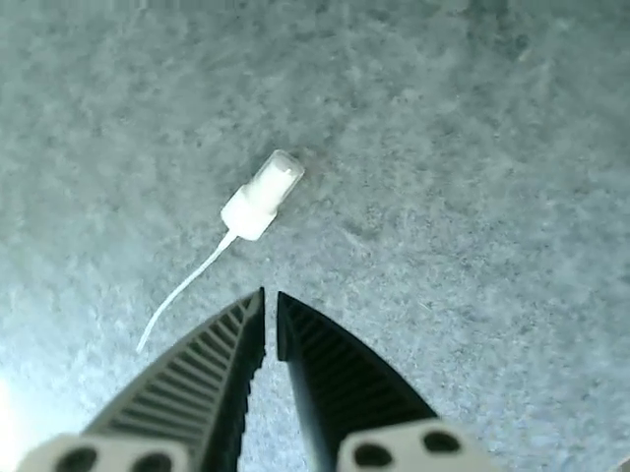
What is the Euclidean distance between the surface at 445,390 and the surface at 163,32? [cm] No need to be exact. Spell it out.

twenty-five centimetres

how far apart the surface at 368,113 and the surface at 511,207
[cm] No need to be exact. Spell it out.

eight centimetres

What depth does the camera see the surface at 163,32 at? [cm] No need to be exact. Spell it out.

twenty-two centimetres

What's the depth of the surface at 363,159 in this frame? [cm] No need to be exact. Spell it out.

twenty-two centimetres

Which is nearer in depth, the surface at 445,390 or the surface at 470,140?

the surface at 470,140

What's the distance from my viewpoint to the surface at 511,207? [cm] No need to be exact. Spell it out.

twenty-two centimetres

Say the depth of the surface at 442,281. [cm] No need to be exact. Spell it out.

twenty-four centimetres

